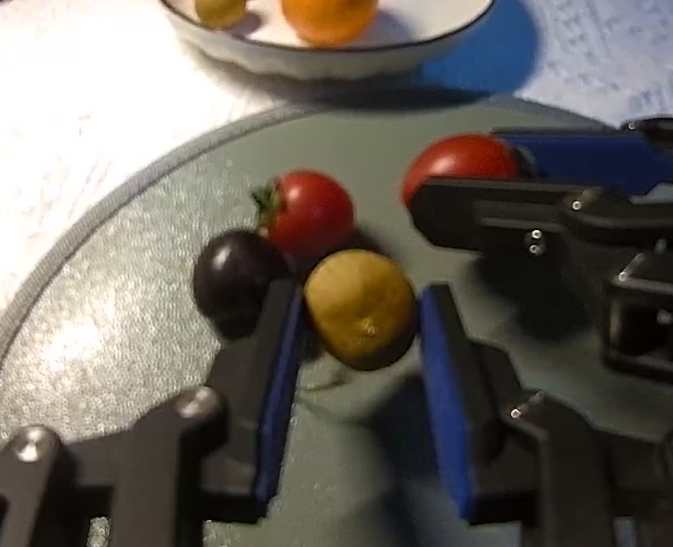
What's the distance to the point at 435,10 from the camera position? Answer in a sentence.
Looking through the camera, the point at 435,10 is about 25.6cm away.
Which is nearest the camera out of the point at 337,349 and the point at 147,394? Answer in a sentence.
Between the point at 337,349 and the point at 147,394, the lens is nearest to the point at 337,349.
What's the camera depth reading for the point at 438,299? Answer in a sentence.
The distance from the camera to the point at 438,299 is 11.6cm.
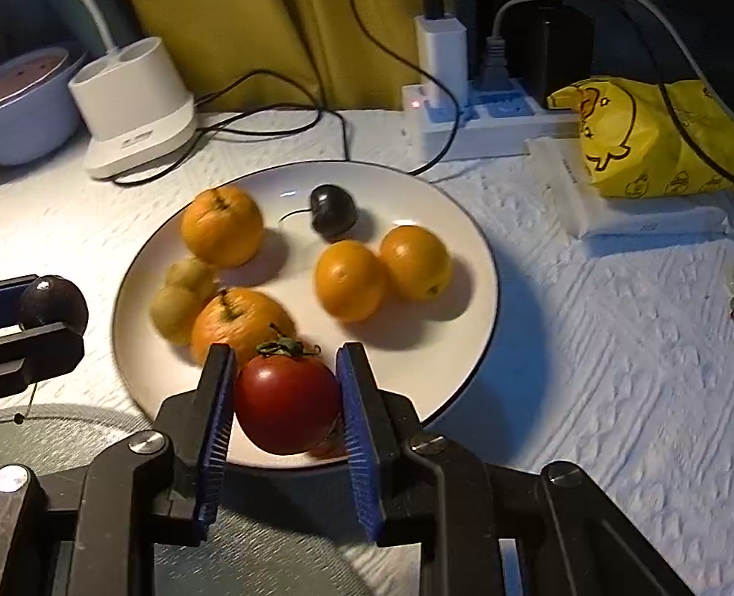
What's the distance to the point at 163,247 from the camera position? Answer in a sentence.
Looking through the camera, the point at 163,247 is about 22.7cm away.
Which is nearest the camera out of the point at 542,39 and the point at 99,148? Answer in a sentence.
Between the point at 542,39 and the point at 99,148, the lens is nearest to the point at 542,39.
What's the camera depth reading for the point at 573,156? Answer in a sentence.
The distance from the camera to the point at 573,156 is 25.9cm.
